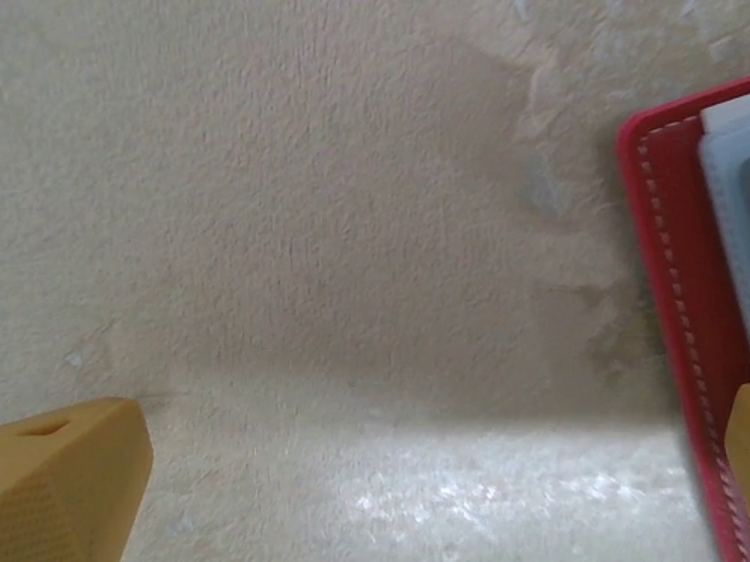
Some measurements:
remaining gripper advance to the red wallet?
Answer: Moving straight along its axis, the tool tip reaches the level of the red wallet after 0.020 metres.
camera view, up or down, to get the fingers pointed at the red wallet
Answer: In image space, the end effector points at the red wallet after moving up.
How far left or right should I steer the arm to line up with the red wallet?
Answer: In the left-right direction, the red wallet is displaced from the claw by 0.036 metres to the right.
